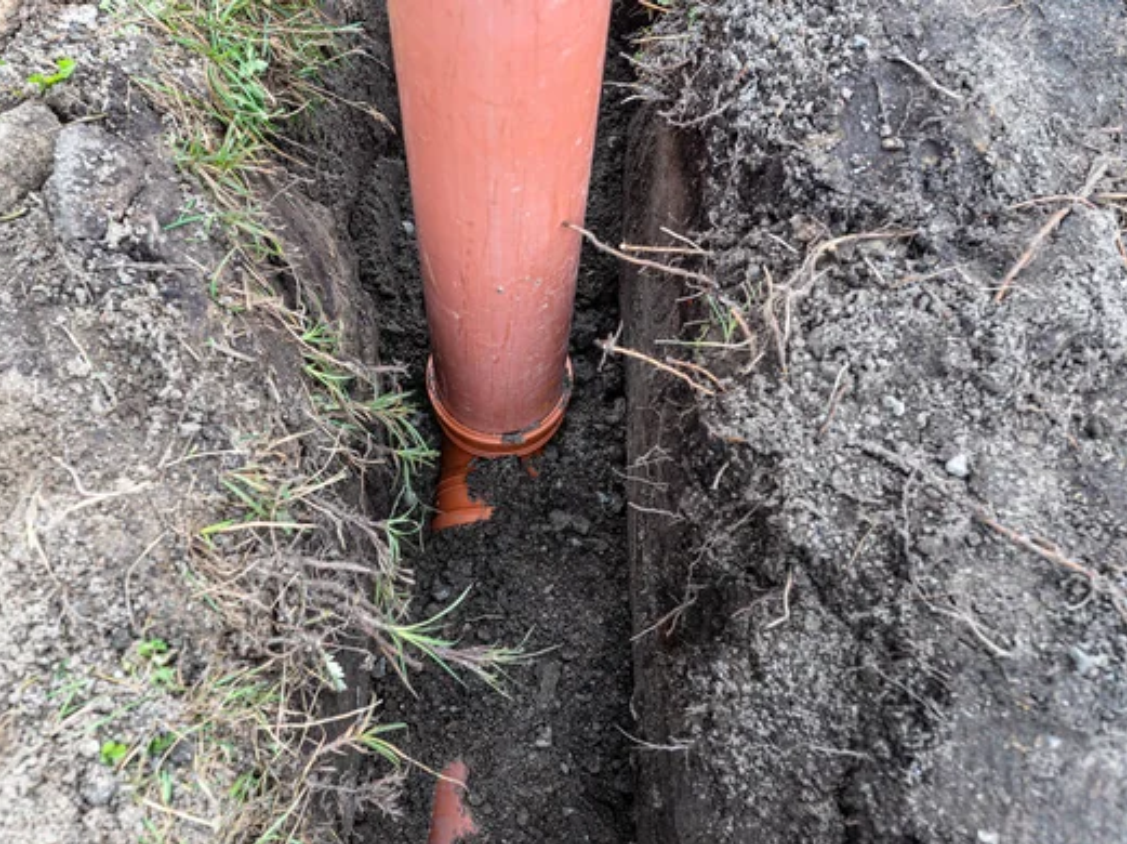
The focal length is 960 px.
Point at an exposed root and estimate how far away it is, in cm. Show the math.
Position in the image: (805, 284)
Edges: (768, 327), (883, 230)
Size in the image = √((883 - 768)² + (327 - 230)²) = 150 px
Real size ≈ 10.4 cm
Distance = focal length · real size / size in the image = 960 · 10.4 / 150 = 66.6 cm
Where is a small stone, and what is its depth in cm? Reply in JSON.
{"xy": [5, 159], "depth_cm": 66.1}
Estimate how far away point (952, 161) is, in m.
0.672
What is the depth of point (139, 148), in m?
0.698
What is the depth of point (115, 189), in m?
0.672
